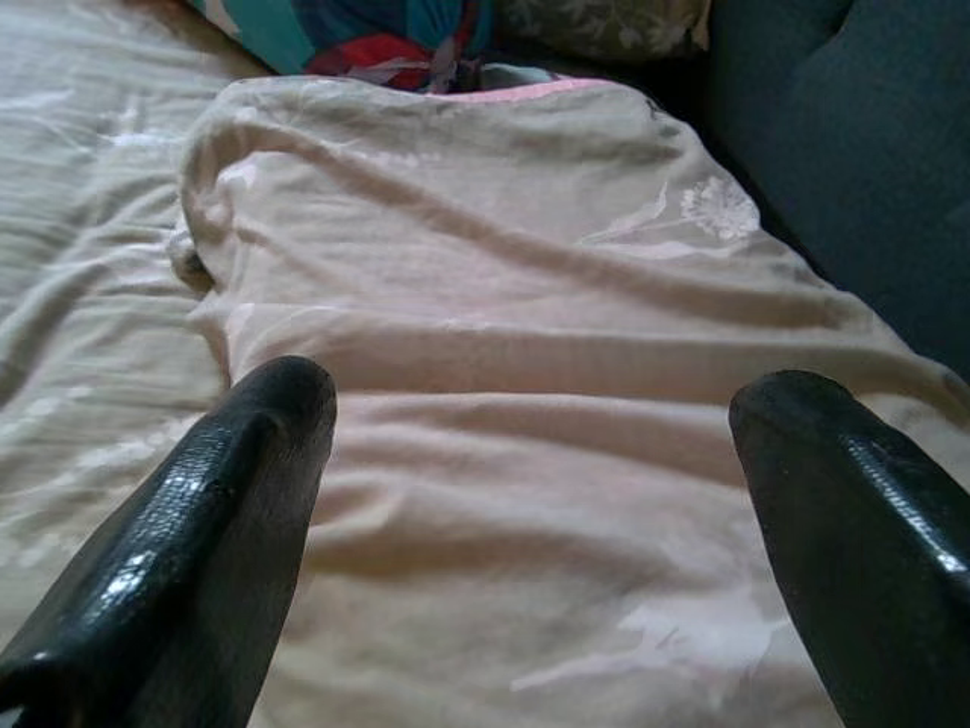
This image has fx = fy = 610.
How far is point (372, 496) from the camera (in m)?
0.228
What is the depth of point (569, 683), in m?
0.198
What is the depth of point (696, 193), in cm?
41.7
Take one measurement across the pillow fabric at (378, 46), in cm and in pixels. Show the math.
Physical size ≈ 23.4 cm
Edge pixels: (244, 46), (484, 46)
Apparent size = 484 - 244 = 240 px
